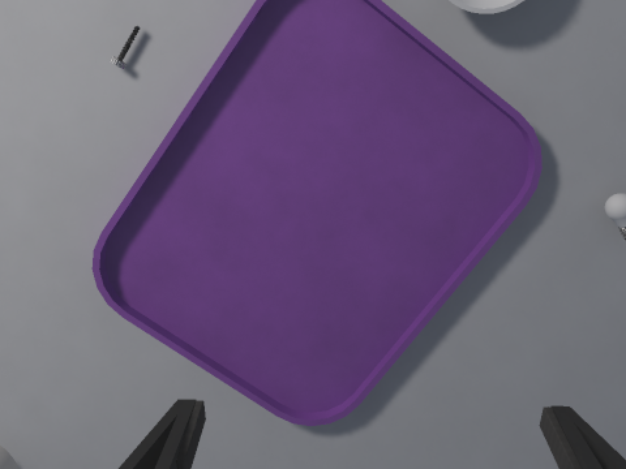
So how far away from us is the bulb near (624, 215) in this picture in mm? 377 mm
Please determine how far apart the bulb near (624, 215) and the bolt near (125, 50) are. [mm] 356 mm
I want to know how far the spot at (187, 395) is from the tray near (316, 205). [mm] 182 mm
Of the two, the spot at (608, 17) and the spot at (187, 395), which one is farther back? The spot at (187, 395)
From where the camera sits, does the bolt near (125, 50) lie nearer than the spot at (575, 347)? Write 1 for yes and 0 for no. 1
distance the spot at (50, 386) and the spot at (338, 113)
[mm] 303 mm
